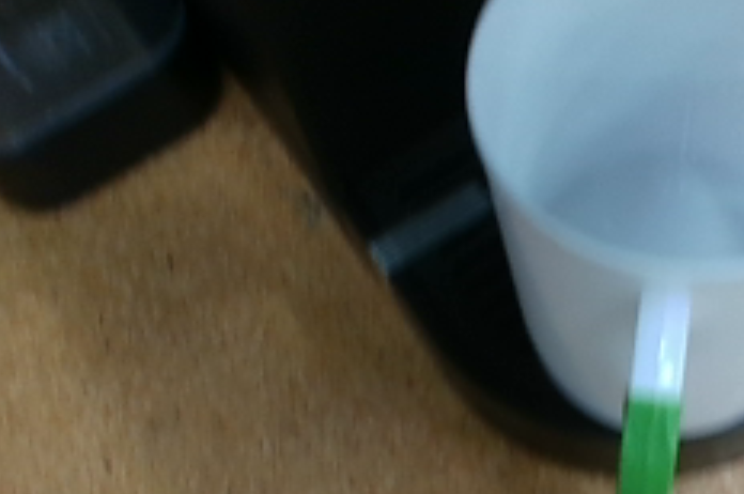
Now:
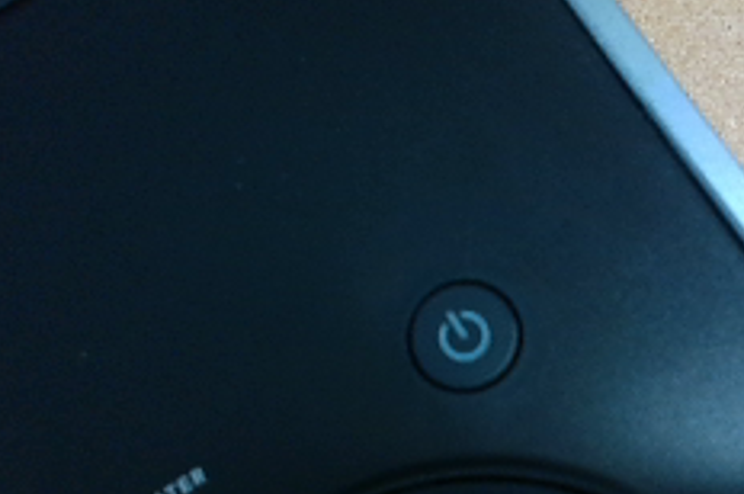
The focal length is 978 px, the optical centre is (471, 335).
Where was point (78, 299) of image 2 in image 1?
out of view
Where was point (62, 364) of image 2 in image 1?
out of view
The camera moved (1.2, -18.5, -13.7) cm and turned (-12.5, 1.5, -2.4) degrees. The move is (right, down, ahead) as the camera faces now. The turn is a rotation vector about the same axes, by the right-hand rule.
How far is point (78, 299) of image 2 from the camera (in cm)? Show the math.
Same point in image 1: out of view, so can't triangulate
Estimated depth ≈ 11.1 cm
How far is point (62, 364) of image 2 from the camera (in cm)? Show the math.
Same point in image 1: out of view, so can't triangulate
Estimated depth ≈ 11.0 cm
